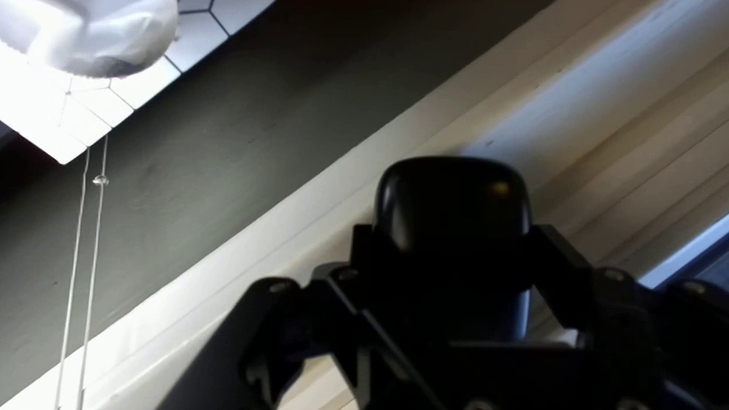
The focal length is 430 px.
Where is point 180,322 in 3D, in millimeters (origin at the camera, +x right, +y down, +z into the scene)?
(-83, 53, 194)

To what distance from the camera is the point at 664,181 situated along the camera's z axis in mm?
218

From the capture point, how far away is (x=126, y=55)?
159mm

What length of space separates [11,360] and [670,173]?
1.469 ft

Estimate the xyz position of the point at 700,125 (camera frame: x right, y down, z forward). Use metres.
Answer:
(0.178, -0.042, 0.224)

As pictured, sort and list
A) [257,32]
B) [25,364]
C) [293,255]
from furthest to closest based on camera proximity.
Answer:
[257,32] > [25,364] > [293,255]

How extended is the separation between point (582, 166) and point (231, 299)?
19.4cm

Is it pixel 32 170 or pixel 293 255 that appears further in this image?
pixel 32 170

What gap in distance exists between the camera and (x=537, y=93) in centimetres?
19.8

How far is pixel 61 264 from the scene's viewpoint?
345mm

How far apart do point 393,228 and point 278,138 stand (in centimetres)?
20.7

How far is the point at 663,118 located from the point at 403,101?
162mm

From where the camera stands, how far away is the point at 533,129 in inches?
8.17

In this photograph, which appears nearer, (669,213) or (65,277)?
(669,213)

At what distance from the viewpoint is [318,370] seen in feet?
0.73

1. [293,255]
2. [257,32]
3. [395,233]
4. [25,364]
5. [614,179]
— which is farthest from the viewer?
[257,32]

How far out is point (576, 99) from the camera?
8.20 inches

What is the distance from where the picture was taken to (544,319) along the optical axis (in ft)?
0.62

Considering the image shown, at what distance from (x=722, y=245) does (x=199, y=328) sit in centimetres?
25.1

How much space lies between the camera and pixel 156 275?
309 millimetres

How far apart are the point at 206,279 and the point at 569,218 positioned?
19.0cm

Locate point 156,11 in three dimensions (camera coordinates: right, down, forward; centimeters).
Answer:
(-7.6, -7.0, 15.7)

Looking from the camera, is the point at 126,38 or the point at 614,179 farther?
the point at 614,179
